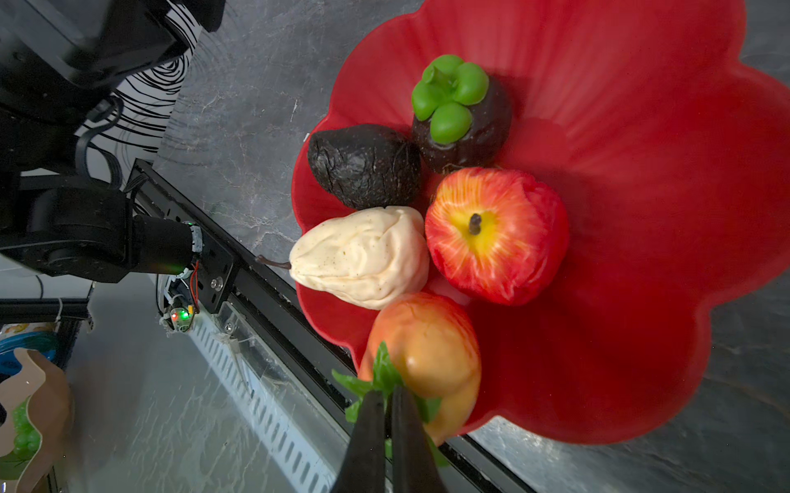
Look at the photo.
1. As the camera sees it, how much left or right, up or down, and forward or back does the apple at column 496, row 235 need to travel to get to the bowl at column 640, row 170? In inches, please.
right: 3.2 in, then up: 1.2 in, then forward: 0.8 in
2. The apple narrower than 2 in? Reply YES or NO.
NO
